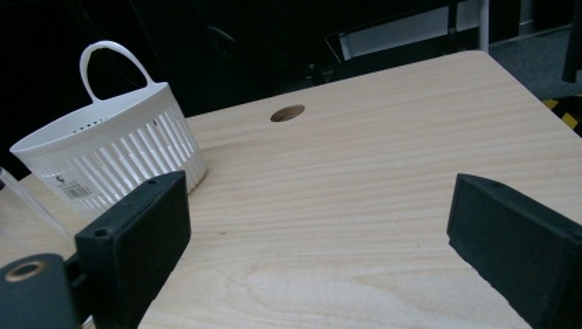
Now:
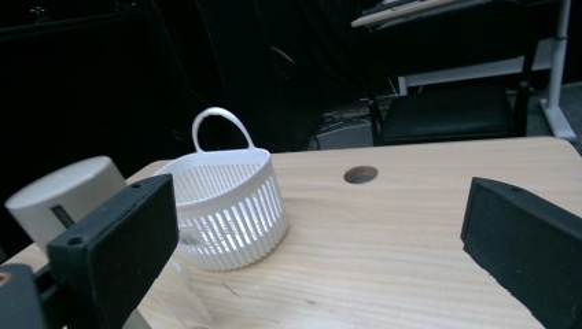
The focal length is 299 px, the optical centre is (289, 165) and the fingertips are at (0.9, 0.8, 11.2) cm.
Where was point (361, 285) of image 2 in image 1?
[277, 206]
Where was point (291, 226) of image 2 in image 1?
[210, 170]
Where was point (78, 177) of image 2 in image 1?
out of view
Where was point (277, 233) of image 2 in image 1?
[191, 175]
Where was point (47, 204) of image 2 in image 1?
out of view
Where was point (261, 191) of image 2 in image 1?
[160, 123]
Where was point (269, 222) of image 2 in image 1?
[177, 162]
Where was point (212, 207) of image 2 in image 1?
[93, 142]
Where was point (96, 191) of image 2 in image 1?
out of view
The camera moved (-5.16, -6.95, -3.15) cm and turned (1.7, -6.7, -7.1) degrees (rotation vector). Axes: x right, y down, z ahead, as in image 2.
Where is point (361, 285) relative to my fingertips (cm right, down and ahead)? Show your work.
In image 1: (277, 206)
Lens distortion: small
Without the rotation = (277, 206) rotated by (-1.7, 6.7, 7.1) degrees = (306, 215)
Disparity in y = 215 - 285 = -70 px
Pixels from centre = 215 - 165 = 50 px
Depth = (focal length × move down - pixels from centre × move ahead) / disparity = (299 × (-6.95) - 50 × (-3.15)) / (-70) = (-2078.05 - (-157.5)) / (-70) = -1920.55 / (-70) = 27.4 cm
Right of the camera = (x - centre x) × depth / focal length = (361 - 289) × 27.4 / 299 = 6.6 cm
Down from the camera = (y - centre y) × depth / focal length = (285 - 165) × 27.4 / 299 = 11.0 cm
Offset = (right, down, depth) - fingertips = (6.6, 11.0, 27.4) - (0.9, 0.8, 11.2) = (5.7, 10.2, 16.2) cm
Between the fingers? no
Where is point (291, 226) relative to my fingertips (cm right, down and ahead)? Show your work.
In image 1: (210, 170)
Lens distortion: small
Without the rotation = (210, 170) rotated by (-1.7, 6.7, 7.1) degrees = (246, 171)
Disparity in y = 171 - 226 = -55 px
Pixels from centre = 171 - 165 = 6 px
Depth = (focal length × move down - pixels from centre × move ahead) / disparity = (299 × (-6.95) - 6 × (-3.15)) / (-55) = (-2078.05 - (-18.9)) / (-55) = -2059.15 / (-55) = 37.4 cm
Right of the camera = (x - centre x) × depth / focal length = (291 - 289) × 37.4 / 299 = 0.3 cm
Down from the camera = (y - centre y) × depth / focal length = (226 - 165) × 37.4 / 299 = 7.6 cm
Offset = (right, down, depth) - fingertips = (0.3, 7.6, 37.4) - (0.9, 0.8, 11.2) = (-0.6, 6.8, 26.2) cm
Between the fingers? no
